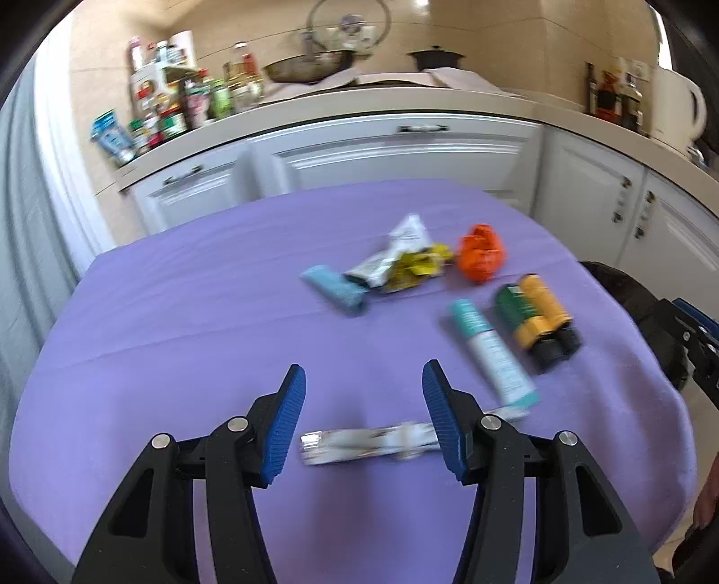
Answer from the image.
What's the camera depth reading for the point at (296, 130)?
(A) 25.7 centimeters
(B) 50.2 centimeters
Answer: B
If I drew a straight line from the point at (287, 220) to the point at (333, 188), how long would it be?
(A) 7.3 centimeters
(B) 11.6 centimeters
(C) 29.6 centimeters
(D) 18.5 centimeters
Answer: B
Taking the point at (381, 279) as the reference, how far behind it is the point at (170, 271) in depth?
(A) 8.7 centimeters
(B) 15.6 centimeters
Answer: A
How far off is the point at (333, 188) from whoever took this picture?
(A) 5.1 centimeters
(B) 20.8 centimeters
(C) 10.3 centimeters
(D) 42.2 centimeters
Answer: D
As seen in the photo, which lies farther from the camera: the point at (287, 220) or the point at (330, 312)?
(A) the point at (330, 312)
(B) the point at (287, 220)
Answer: B
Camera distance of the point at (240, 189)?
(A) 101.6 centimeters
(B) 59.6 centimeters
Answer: B
